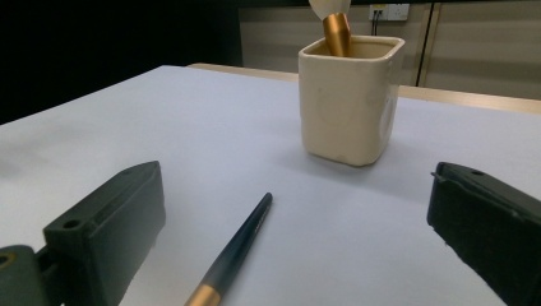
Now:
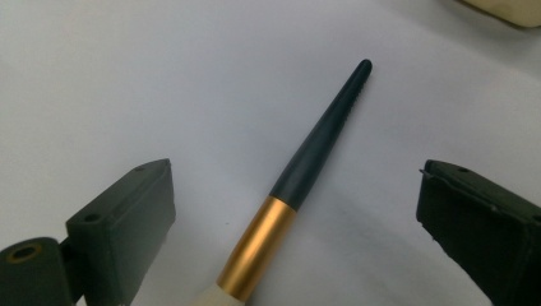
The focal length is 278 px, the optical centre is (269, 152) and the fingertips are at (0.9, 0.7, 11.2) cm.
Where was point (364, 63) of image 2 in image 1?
[267, 194]
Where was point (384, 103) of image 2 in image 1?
[284, 218]
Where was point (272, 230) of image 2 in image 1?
out of view
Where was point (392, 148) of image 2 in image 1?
[293, 244]
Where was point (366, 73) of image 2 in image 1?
[269, 200]
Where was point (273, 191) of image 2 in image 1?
[203, 282]
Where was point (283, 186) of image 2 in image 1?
[210, 277]
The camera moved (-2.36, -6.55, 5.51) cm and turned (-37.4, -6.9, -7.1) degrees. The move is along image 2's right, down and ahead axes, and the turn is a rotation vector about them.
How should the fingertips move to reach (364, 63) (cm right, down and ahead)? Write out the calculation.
Match in image 1: (267, 194)
Lens distortion: small
With the camera's turn undone = (267, 194) rotated by (37.4, 6.9, 7.1) degrees = (311, 1)
Parallax in y = 1 - 63 = -62 px
Pixels from centre = 1 - 152 = -151 px
Depth = (focal length * move down - pixels from centre * move ahead) / parallax = (278 * (-6.55) - (-151) * 5.51) / (-62) = (-1820.9 - (-832.01)) / (-62) = -988.89 / (-62) = 15.9 cm
Right of the camera = (x - centre x) * depth / focal length = (364 - 269) * 15.9 / 278 = 5.4 cm
Down from the camera = (y - centre y) * depth / focal length = (63 - 152) * 15.9 / 278 = -5.1 cm
Offset = (right, down, depth) - fingertips = (5.4, -5.1, 15.9) - (0.9, 0.7, 11.2) = (4.5, -5.8, 4.7) cm
Between the fingers? no
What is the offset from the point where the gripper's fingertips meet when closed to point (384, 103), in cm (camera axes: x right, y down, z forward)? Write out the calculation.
Match in image 1: (284, 218)
Lens distortion: small
With the camera's turn undone = (284, 218) rotated by (37.4, 6.9, 7.1) degrees = (324, 32)
Parallax in y = 32 - 103 = -71 px
Pixels from centre = 32 - 152 = -120 px
Depth = (focal length * move down - pixels from centre * move ahead) / parallax = (278 * (-6.55) - (-120) * 5.51) / (-71) = (-1820.9 - (-661.2)) / (-71) = -1159.7 / (-71) = 16.3 cm
Right of the camera = (x - centre x) * depth / focal length = (384 - 269) * 16.3 / 278 = 6.7 cm
Down from the camera = (y - centre y) * depth / focal length = (103 - 152) * 16.3 / 278 = -2.9 cm
Offset = (right, down, depth) - fingertips = (6.7, -2.9, 16.3) - (0.9, 0.7, 11.2) = (5.8, -3.6, 5.1) cm
Between the fingers? no
